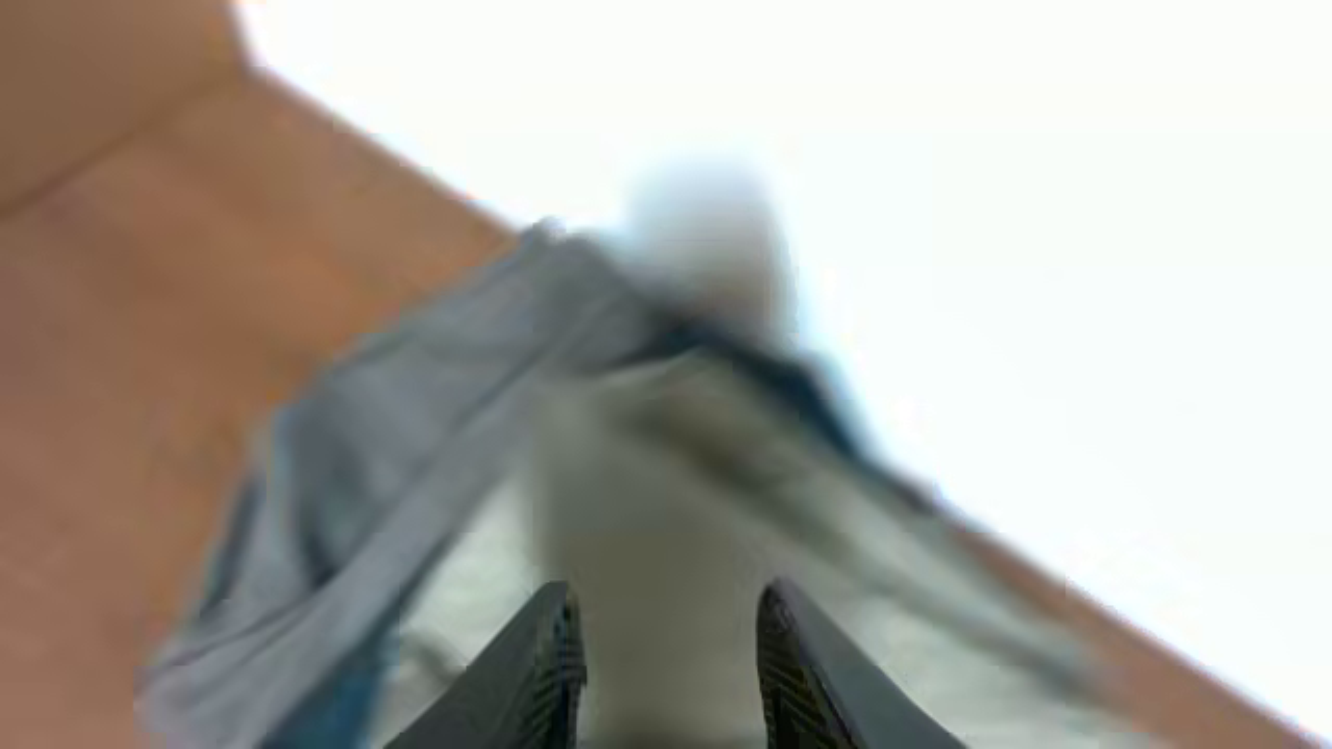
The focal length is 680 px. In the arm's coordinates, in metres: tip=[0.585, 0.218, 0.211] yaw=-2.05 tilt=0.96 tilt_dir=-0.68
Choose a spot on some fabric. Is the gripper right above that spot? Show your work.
Fabric: pixel (386, 454)
Spot straight below the gripper: (522, 684)
Offset right in the image ≈ -0.068 m
Offset up in the image ≈ 0.086 m
Image right, in the arm's axes = (cos(yaw), sin(yaw)) = (cos(-2.05), sin(-2.05)) = (-0.461, -0.887)
Image up, in the arm's axes = (-sin(yaw), cos(yaw)) = (0.887, -0.461)
Move = offset right * image right + offset up * image up = -0.068 * (-0.461, -0.887) + 0.086 * (0.887, -0.461) = (0.108, 0.021) m
Goal = tip + move = (0.585, 0.218) + (0.108, 0.021) = (0.693, 0.239) m
Distance to move = sqrt(0.108^2 + 0.021^2) = 0.110 m
Lined up (within 0.02 m)? 0.110 >= 0.02, so no
